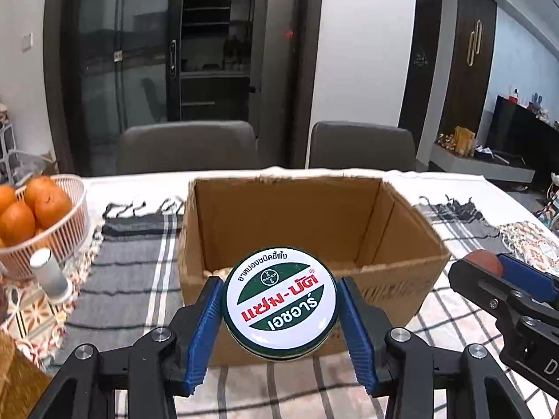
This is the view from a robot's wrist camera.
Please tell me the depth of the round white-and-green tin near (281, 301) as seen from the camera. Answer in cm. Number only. 10.3
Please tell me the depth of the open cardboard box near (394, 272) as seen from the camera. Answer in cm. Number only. 20.2
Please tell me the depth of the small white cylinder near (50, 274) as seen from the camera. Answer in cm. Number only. 26.7
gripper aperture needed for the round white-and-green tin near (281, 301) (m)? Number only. 0.045
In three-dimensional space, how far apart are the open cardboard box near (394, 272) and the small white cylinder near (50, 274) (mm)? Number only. 410
